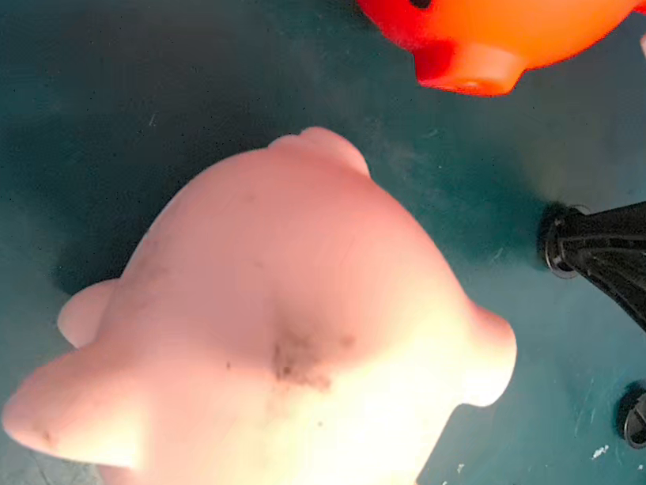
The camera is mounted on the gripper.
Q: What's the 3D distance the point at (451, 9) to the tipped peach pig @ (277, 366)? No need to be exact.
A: Just about 10 centimetres.
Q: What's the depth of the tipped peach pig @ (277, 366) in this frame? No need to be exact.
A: Close to 11 centimetres.
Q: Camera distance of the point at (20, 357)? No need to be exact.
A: Approximately 19 centimetres.
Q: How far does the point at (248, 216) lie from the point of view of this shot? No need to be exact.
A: 12 centimetres, roughly.
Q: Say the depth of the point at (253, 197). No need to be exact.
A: 12 centimetres.
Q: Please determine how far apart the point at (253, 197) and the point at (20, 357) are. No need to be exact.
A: Around 12 centimetres.
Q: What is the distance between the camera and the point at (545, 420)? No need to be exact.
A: Approximately 31 centimetres.
